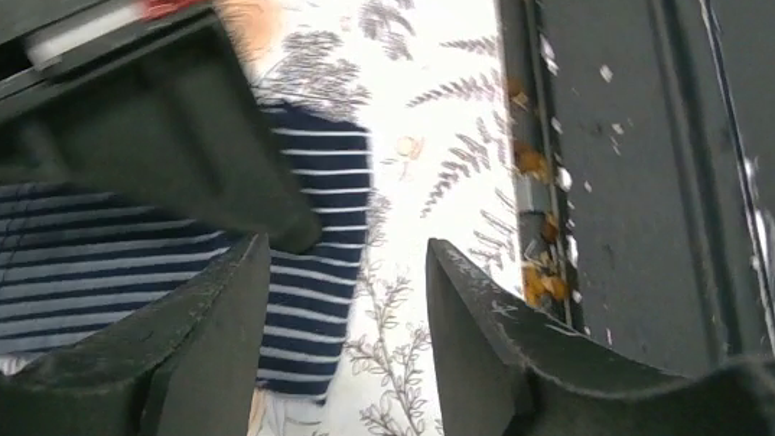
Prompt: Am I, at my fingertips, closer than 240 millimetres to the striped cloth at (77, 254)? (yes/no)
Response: yes

